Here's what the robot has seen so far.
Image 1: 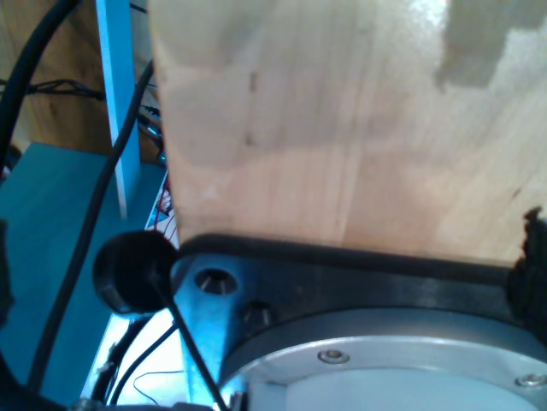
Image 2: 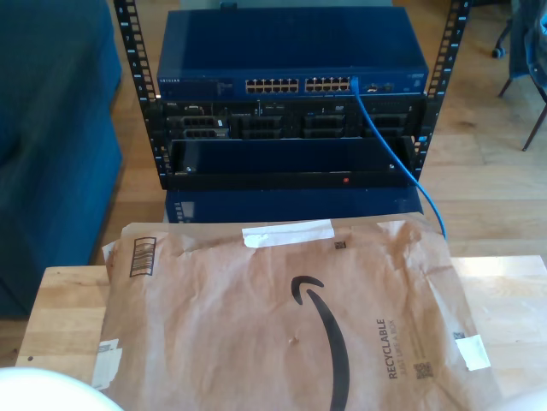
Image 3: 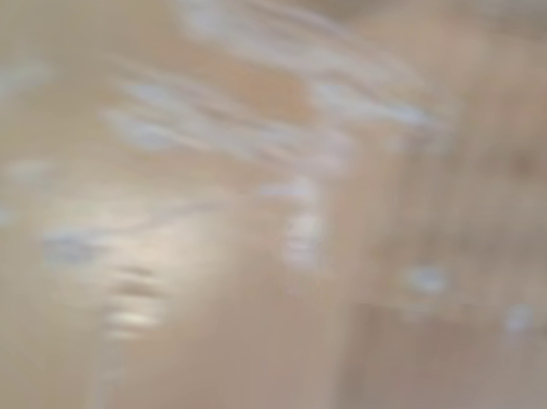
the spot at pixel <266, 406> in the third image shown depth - 21.3 cm
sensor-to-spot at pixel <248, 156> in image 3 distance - 19.4 cm
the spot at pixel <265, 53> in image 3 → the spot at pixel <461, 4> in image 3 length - 3.5 cm
